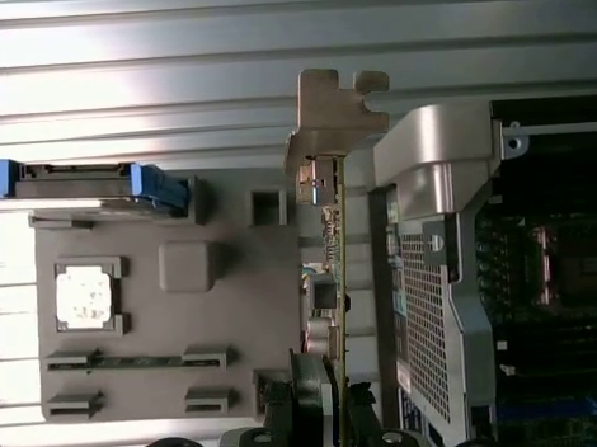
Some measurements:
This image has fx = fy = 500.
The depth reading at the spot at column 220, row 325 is 42 cm.
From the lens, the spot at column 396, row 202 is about 38 cm away.
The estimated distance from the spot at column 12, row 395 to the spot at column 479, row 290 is 41 cm.
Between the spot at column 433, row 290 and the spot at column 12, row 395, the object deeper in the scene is the spot at column 12, row 395.
